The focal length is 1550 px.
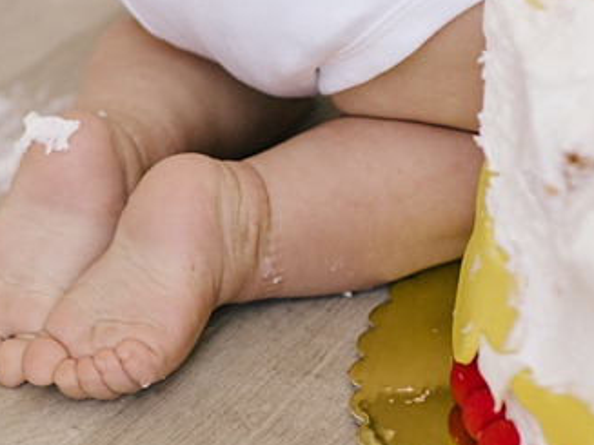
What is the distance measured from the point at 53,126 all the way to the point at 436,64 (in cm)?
21

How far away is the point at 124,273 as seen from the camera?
790 millimetres

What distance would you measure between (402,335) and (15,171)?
0.23m

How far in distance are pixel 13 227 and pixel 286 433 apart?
190mm

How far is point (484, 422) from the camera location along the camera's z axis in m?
0.73

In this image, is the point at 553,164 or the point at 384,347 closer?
the point at 553,164

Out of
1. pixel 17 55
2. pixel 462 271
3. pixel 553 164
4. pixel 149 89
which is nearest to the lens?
pixel 553 164

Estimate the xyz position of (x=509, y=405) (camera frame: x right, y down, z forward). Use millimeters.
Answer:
(96, 84, 719)

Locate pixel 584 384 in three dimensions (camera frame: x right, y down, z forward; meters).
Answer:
(0.12, 0.07, 0.67)

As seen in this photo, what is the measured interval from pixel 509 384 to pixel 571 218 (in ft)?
0.32

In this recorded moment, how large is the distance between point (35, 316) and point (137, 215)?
77mm

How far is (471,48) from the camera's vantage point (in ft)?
2.58

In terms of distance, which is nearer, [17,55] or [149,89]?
[149,89]

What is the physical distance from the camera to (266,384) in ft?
2.63

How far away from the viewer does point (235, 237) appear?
2.65ft

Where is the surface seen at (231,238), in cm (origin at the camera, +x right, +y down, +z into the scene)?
(-3, 1, 81)

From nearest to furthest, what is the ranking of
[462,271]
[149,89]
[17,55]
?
[462,271]
[149,89]
[17,55]

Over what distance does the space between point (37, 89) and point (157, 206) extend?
31 cm

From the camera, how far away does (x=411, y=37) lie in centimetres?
78

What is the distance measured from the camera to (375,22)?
0.77 m

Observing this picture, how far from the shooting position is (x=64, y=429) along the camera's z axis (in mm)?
779

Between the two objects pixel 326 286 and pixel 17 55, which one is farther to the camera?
pixel 17 55

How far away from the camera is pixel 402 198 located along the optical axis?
833mm
